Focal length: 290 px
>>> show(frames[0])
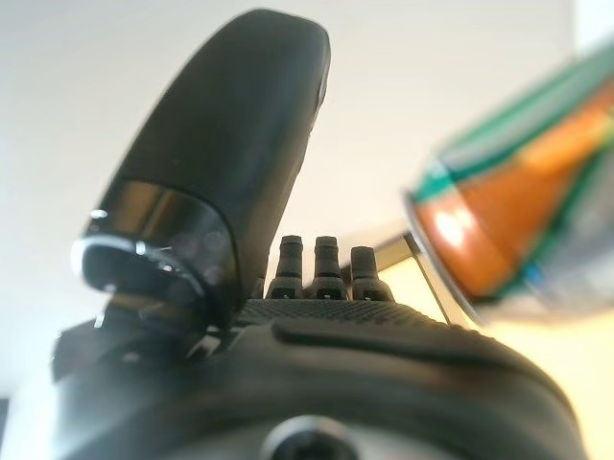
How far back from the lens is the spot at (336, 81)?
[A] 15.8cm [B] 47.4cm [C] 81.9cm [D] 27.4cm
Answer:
D
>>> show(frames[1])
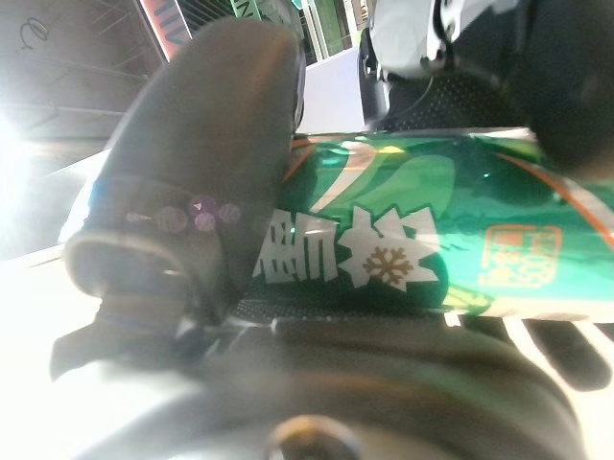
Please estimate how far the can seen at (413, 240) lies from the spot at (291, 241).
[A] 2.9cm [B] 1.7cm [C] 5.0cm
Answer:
A
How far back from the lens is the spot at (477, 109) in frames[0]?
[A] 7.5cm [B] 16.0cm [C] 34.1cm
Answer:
C
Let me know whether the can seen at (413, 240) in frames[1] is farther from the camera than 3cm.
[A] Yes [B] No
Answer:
A
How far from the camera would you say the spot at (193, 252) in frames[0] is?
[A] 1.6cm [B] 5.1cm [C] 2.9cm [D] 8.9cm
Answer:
B
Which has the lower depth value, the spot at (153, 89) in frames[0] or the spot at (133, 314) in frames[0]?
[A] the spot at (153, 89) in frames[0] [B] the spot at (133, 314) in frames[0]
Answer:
B
